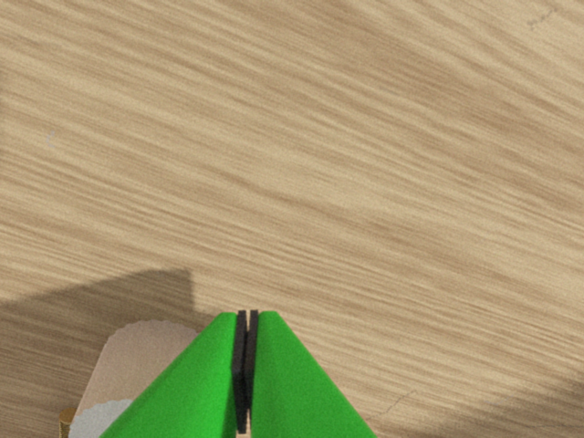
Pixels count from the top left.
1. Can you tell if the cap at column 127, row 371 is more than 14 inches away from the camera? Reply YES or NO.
NO.
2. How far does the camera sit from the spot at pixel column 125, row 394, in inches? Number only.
5.4
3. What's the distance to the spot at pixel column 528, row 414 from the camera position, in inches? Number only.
7.0
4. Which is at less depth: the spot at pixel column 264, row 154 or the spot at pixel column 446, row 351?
spot at pixel column 264, row 154
